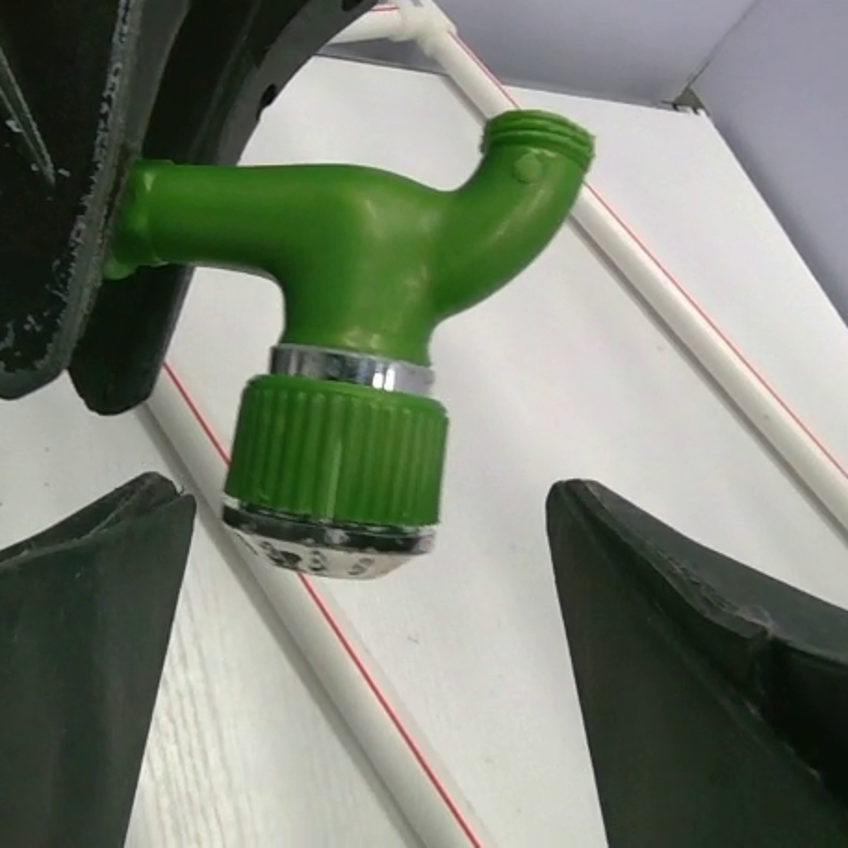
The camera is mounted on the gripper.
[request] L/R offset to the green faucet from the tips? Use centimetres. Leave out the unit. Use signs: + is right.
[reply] +0.3
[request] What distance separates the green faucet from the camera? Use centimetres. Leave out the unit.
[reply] 11.6
